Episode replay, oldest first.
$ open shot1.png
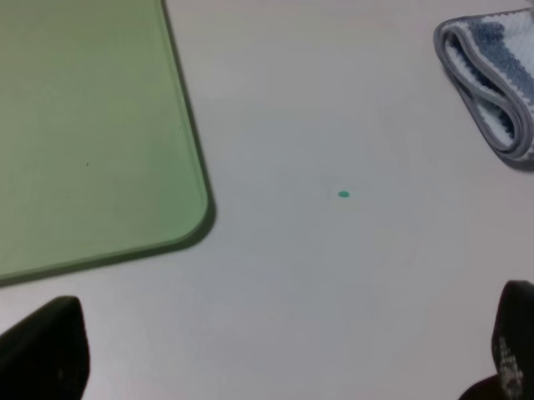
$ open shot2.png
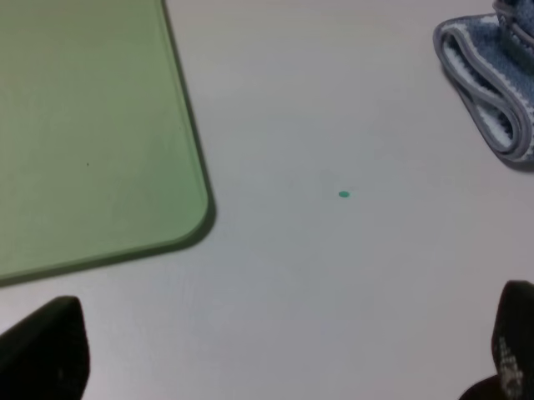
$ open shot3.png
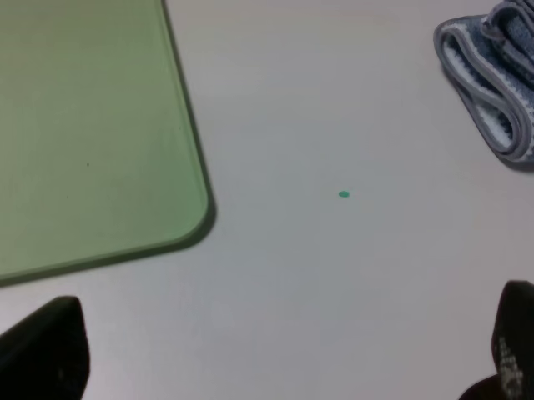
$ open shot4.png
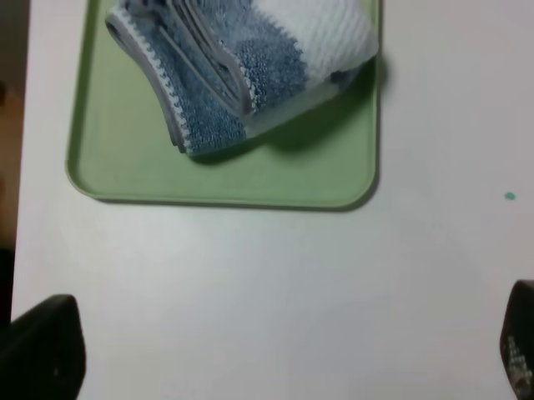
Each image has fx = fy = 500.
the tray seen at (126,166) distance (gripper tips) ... 340 mm
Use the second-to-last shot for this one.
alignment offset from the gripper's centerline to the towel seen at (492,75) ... right 181 mm and up 8 mm
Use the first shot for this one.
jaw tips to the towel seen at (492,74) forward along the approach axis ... 326 mm
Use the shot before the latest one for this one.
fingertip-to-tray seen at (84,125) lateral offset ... left 154 mm
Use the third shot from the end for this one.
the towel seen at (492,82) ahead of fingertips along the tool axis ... 324 mm
